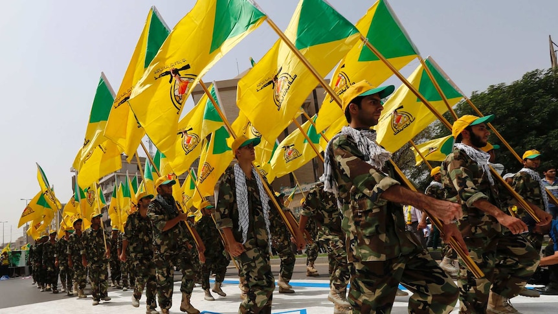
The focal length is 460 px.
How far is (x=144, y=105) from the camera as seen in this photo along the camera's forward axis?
629 cm

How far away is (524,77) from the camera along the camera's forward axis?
2456 cm

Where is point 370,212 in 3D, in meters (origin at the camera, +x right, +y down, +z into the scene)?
(0.62, 0.37, 3.11)

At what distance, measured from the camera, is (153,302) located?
7.55 meters

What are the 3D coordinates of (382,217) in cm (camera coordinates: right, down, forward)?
(70, 41, 309)

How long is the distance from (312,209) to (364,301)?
11.2 ft

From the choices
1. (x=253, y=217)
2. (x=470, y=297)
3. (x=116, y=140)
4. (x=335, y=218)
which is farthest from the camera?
(x=116, y=140)

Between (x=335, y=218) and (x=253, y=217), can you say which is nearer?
(x=253, y=217)

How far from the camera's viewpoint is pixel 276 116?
21.6ft

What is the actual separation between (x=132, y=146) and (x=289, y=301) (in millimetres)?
3712

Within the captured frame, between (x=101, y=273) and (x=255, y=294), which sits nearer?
(x=255, y=294)

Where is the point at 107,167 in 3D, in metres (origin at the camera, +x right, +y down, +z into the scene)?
(-3.44, 0.21, 9.13)

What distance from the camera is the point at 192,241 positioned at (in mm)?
10578

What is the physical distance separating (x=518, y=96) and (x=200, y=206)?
66.2 feet

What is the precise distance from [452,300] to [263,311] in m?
2.08

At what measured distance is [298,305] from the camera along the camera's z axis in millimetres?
7160

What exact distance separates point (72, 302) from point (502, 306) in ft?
33.9

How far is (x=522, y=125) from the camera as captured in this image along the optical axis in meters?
23.6

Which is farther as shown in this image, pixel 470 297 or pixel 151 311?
pixel 151 311

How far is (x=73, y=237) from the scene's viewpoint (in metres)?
12.9

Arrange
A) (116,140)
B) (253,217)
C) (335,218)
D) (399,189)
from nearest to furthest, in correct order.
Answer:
(399,189) → (253,217) → (335,218) → (116,140)

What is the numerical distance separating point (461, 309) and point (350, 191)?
1890 millimetres

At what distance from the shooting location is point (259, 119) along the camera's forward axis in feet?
21.8
